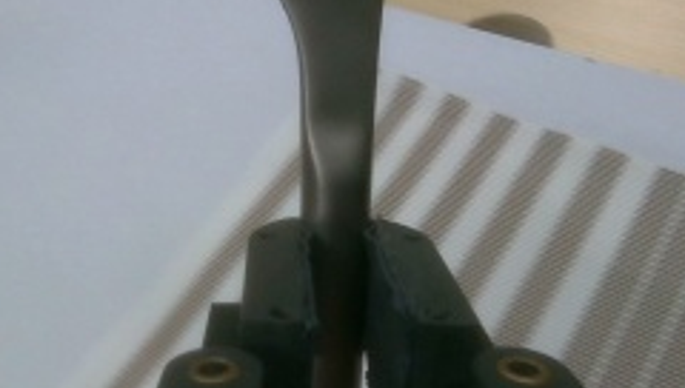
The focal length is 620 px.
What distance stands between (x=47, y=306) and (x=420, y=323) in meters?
0.24

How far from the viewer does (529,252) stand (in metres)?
0.24

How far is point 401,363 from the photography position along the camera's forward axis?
74mm

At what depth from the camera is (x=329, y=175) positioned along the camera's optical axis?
88 mm

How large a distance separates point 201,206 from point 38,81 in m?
0.15

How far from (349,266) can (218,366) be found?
0.096 ft

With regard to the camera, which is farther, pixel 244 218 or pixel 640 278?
pixel 244 218

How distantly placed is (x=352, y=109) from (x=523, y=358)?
0.04m

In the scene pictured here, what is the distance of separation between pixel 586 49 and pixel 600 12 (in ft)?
0.08

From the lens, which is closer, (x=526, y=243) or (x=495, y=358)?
(x=495, y=358)

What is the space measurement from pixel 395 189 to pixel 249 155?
0.07m

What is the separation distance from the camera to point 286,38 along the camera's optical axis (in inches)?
13.19

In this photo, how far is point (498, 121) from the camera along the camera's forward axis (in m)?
0.28

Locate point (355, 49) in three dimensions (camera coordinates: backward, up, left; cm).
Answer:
(-8.5, 1.9, -0.1)

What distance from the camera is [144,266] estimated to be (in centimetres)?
26.7

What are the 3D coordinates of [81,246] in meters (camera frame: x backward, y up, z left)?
(-0.278, -0.025, 0.122)

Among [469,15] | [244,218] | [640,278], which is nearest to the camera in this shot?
[640,278]

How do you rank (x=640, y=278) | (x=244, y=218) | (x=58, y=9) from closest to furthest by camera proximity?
1. (x=640, y=278)
2. (x=244, y=218)
3. (x=58, y=9)

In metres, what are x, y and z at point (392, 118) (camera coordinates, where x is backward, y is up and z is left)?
(-0.291, 0.034, -0.022)

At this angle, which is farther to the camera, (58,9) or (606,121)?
(58,9)

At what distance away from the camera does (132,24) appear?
0.36m

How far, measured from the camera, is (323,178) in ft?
0.29

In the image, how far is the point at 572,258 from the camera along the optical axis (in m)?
0.24
